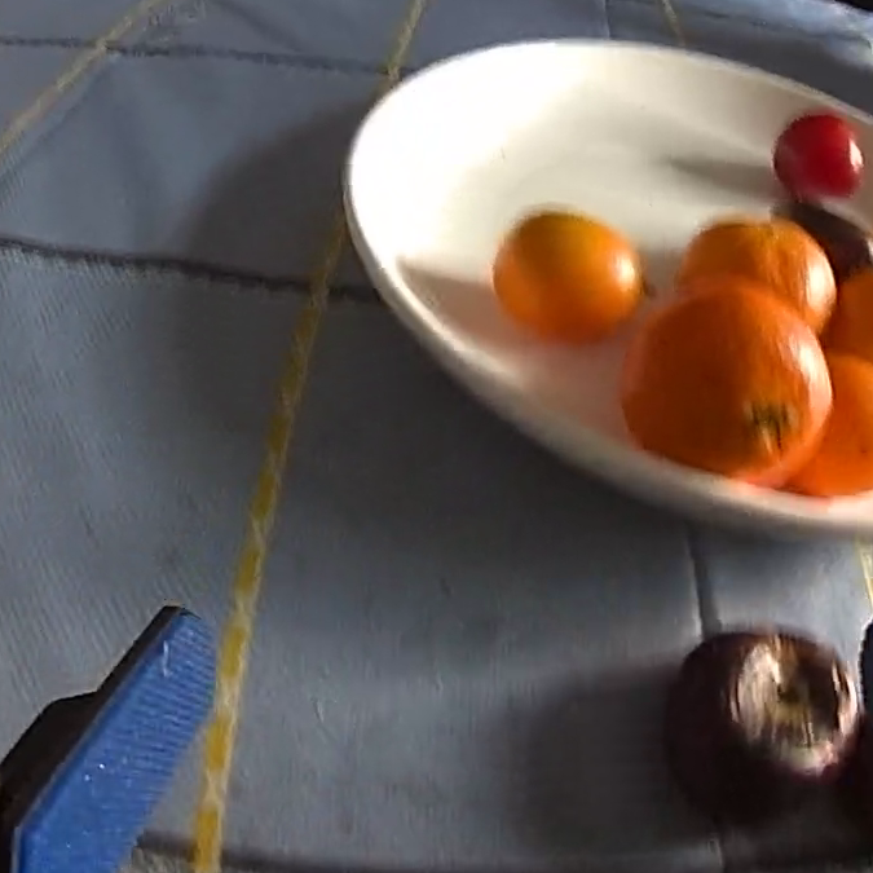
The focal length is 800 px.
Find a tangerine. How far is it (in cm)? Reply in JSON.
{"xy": [723, 387], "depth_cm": 15.4}
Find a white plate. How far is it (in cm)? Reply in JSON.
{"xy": [658, 141], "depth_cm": 32.4}
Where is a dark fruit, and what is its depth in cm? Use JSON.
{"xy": [766, 708], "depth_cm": 14.9}
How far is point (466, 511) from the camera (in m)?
0.193
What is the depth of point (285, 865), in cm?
12.9
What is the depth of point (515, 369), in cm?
21.2
